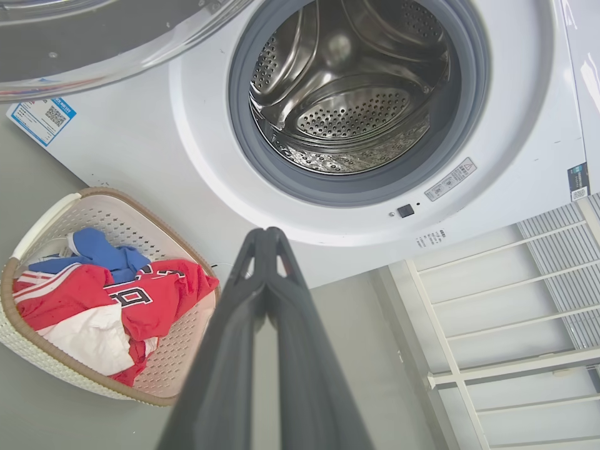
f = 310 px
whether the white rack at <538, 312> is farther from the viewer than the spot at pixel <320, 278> Yes.
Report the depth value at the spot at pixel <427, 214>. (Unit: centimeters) 53.6 cm.
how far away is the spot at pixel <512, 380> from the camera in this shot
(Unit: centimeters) 181.3 cm.
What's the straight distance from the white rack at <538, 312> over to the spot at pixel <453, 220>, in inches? 69.2 in.
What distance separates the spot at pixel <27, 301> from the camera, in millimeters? 338 mm.
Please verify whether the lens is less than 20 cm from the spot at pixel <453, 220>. No.
